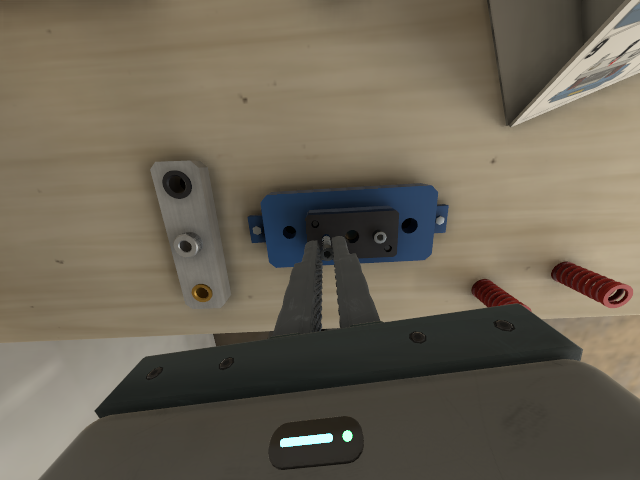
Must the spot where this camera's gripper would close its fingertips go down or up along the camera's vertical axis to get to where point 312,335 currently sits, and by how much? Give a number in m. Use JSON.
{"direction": "down", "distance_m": 0.022}

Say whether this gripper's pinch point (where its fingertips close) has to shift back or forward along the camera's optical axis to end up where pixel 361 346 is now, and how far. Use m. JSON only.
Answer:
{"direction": "back", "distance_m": 0.141}

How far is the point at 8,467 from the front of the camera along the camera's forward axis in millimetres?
508

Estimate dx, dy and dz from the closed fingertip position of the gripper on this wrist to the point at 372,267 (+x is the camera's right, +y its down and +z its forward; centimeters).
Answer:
(6.8, 2.9, 11.5)

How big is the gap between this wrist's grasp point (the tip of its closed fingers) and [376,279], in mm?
150

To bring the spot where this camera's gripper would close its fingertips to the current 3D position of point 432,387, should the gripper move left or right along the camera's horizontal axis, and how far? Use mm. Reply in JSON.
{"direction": "right", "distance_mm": 19}

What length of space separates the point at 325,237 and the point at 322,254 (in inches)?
1.47

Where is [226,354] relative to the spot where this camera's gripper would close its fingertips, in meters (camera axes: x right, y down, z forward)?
(-0.037, 0.028, -0.133)

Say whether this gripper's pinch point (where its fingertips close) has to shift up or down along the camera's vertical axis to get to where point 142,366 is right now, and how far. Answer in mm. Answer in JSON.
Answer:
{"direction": "down", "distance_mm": 33}

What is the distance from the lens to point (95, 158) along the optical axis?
10.97 inches

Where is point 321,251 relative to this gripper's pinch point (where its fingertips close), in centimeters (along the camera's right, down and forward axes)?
(-0.5, 0.0, -0.7)

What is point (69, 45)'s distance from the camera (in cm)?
24.2

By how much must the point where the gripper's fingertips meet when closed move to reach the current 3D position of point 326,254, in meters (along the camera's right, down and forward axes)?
(-0.001, 0.003, -0.001)

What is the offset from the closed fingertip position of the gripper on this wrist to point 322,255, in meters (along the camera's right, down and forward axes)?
(-0.004, 0.004, -0.006)

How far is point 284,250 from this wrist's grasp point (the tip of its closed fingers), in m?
0.091

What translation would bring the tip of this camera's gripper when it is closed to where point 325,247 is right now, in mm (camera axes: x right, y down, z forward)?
(-2, -3, -7)

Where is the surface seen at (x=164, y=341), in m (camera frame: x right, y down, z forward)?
(-0.683, 0.446, 1.003)

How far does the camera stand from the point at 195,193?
10.62 inches
